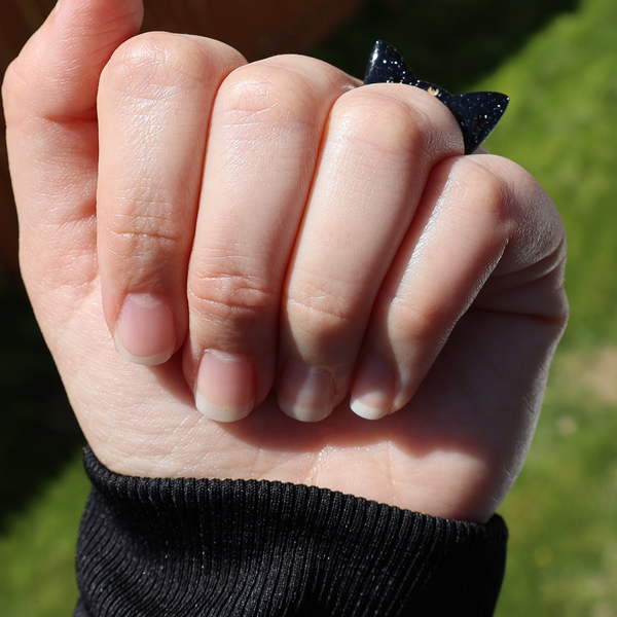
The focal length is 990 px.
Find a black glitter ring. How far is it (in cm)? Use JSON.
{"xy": [460, 105], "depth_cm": 16.8}
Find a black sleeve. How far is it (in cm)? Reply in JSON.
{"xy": [275, 553], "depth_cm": 16.6}
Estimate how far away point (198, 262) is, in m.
0.15
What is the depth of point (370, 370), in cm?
16.1
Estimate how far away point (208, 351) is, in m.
0.16
